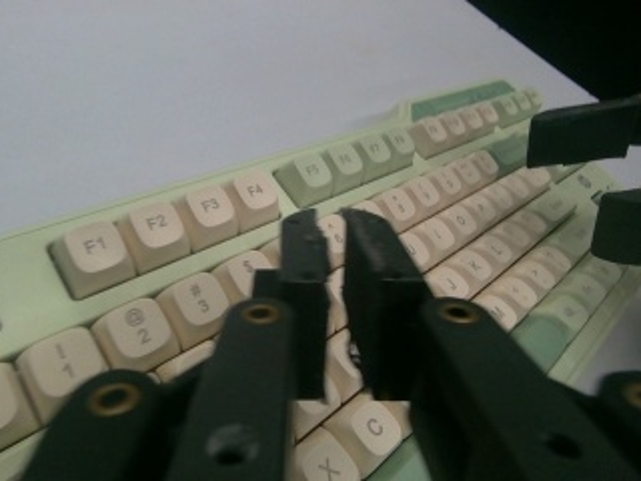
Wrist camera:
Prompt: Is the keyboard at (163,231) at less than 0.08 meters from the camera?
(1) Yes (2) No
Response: 2

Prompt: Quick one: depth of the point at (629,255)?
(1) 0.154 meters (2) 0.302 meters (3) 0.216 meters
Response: 1

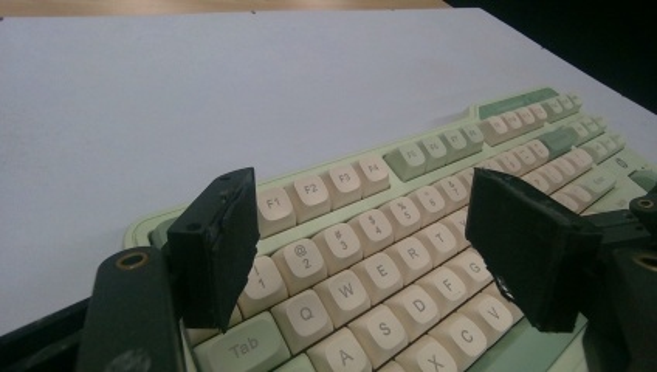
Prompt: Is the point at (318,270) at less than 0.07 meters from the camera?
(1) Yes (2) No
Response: 2

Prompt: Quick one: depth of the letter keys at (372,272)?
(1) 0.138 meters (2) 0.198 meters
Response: 1

